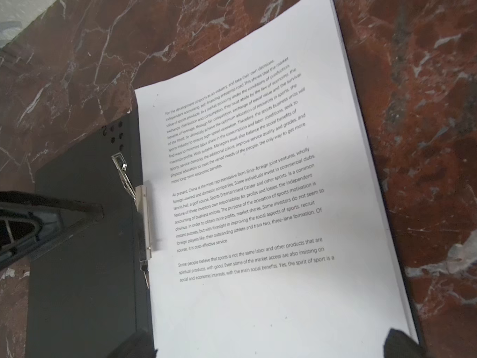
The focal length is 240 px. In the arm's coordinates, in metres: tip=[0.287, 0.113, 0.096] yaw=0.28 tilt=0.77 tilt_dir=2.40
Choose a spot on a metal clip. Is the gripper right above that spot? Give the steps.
Metal clip: pixel (117, 157)
Going straight down, the gripper lands at: (318, 298)
Offset right in the picture ≈ -0.243 m
Offset up in the picture ≈ 0.139 m
Picture right, in the arm's axes = (cos(yaw), sin(yaw)) = (cos(0.28), sin(0.28)) = (0.961, 0.276)
Picture up, in the arm's axes = (-sin(yaw), cos(yaw)) = (-0.276, 0.961)
Move = offset right · picture right + offset up · picture up = -0.243 · (0.961, 0.276) + 0.139 · (-0.276, 0.961) = (-0.272, 0.067) m
New position = tip + move = (0.287, 0.113) + (-0.272, 0.067) = (0.015, 0.180) m
Length of the move = √((-0.272)² + 0.067²) = 0.280 m
Lined up (within 0.02 m)? 0.280 ≥ 0.02, so no
